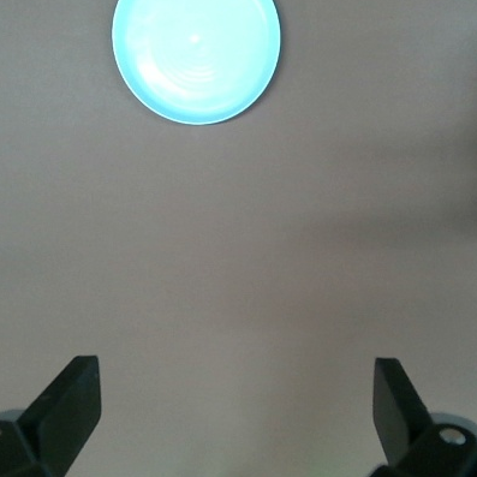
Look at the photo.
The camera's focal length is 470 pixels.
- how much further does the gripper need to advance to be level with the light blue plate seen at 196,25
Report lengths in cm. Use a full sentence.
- The along-axis distance from the fingertips to the light blue plate seen at 196,25 works out to 37.5 centimetres.
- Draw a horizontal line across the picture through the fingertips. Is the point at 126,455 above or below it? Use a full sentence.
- In the picture, the point at 126,455 is below the fingertips.
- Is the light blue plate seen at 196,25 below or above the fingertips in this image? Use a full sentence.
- The light blue plate seen at 196,25 appears above the fingertips in the image.
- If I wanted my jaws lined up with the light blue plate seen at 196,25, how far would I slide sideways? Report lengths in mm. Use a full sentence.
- The off-center distance of the light blue plate seen at 196,25 from the gripper centerline is 68 millimetres to the left.
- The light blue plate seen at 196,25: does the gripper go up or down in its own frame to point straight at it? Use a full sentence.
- In the end effector's frame, the vertical direction toward the light blue plate seen at 196,25 is up.
